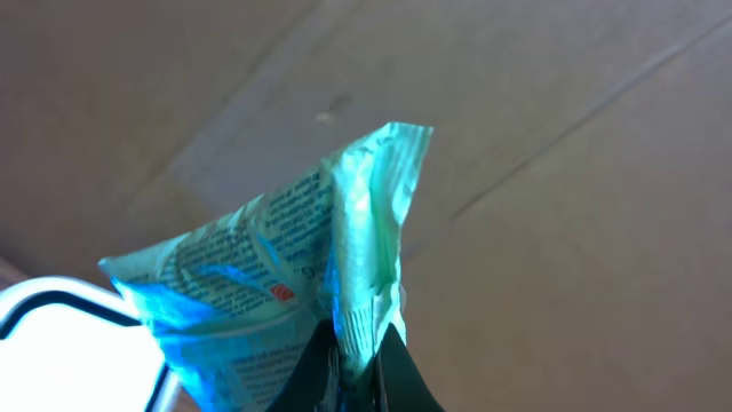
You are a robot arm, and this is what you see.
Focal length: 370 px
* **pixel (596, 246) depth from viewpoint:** 0.234 m
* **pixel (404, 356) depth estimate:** 0.072 m
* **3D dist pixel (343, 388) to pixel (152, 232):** 0.209 m
